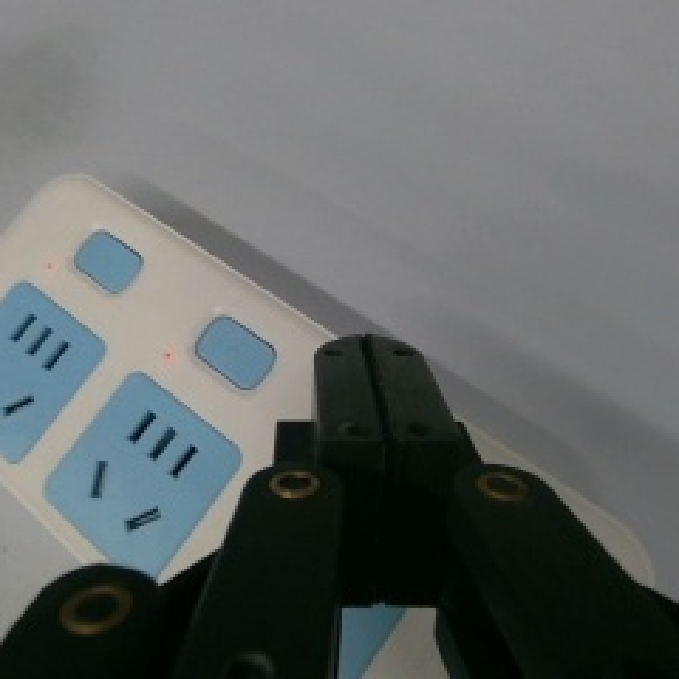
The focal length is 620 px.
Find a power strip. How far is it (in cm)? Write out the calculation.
Position in the image: (111, 366)
Edge pixels: (24, 502), (203, 251)
Apparent span = √((203 − 24)² + (502 − 251)²) = 308 px
Actual span ≈ 6.8 cm
Distance = focal length × actual span ÷ apparent span = 620 × 6.8 ÷ 308 = 13.7 cm
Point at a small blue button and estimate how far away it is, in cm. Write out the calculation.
Position in the image: (239, 355)
Edge pixels: (222, 371), (251, 332)
Apparent span = √((251 − 222)² + (371 − 332)²) = 49 px
Actual span ≈ 1.0 cm
Distance = focal length × actual span ÷ apparent span = 620 × 1.0 ÷ 49 = 12.7 cm
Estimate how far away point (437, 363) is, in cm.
15.3
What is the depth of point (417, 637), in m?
0.098
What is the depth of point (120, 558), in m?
0.126
